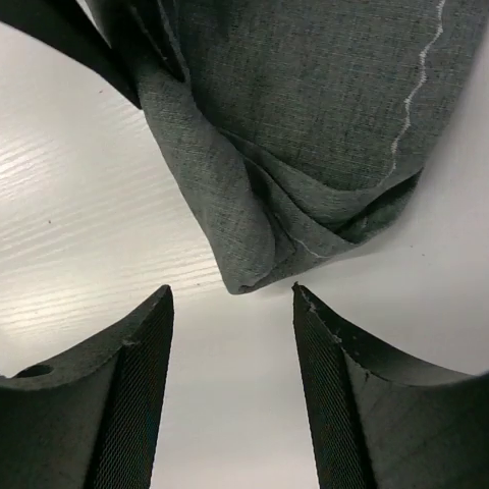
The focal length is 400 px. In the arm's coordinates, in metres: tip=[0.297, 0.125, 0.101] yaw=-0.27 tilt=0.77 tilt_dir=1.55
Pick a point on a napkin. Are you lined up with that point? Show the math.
Napkin: pixel (249, 245)
Going straight down, the gripper lands at: (256, 273)
Gap right in the image ≈ -0.004 m
Gap up in the image ≈ 0.014 m
Image right, in the arm's axes = (cos(yaw), sin(yaw)) = (cos(-0.27), sin(-0.27)) = (0.964, -0.267)
Image up, in the arm's axes = (-sin(yaw), cos(yaw)) = (0.267, 0.964)
Move = gap right * image right + gap up * image up = -0.004 * (0.964, -0.267) + 0.014 * (0.267, 0.964) = (0.000, 0.015) m
New position = tip + move = (0.297, 0.125) + (0.000, 0.015) = (0.297, 0.140) m
Distance to move = sqrt(0.000^2 + 0.015^2) = 0.015 m
Lined up (within 0.02 m)? 0.015 < 0.02, so yes
